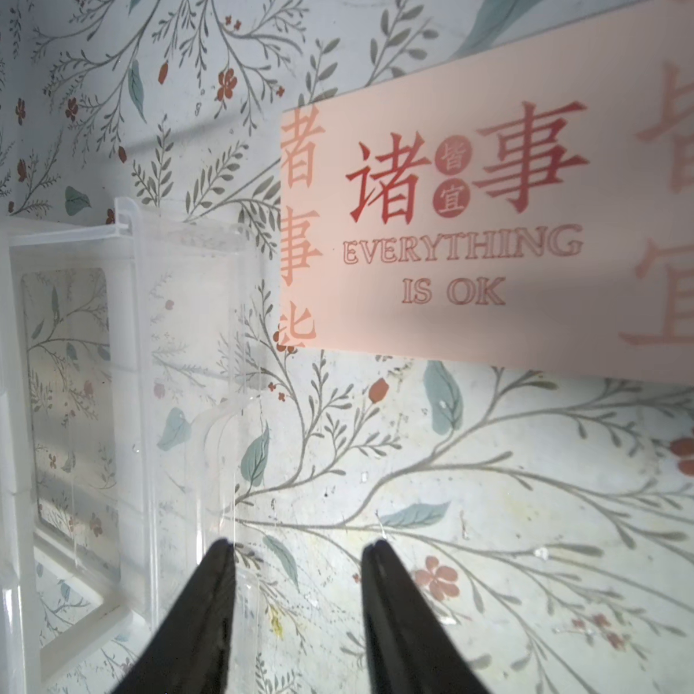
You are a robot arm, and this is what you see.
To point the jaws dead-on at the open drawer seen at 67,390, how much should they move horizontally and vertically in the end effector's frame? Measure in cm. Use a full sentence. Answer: Aligning the claw with the open drawer seen at 67,390 in the gripper's own frame takes 17.4 centimetres left and 6.9 centimetres down.
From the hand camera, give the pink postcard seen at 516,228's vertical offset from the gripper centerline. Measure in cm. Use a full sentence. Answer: In the eye-in-hand camera, the up/down gap between the gripper's aim and the pink postcard seen at 516,228 is 6.3 centimetres up.
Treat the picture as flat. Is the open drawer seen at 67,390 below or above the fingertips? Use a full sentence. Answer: In the picture, the open drawer seen at 67,390 is above the fingertips.
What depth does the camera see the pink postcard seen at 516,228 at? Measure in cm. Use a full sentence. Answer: The camera is separated from the pink postcard seen at 516,228 by 12.2 centimetres.
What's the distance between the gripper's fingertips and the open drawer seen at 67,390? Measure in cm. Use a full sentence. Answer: The straight-line distance between the gripper tips and the open drawer seen at 67,390 is 25.6 centimetres.
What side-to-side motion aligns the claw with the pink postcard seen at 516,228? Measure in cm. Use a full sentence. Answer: I need to move sideways to line up with the pink postcard seen at 516,228, and the move is 6.6 centimetres right.
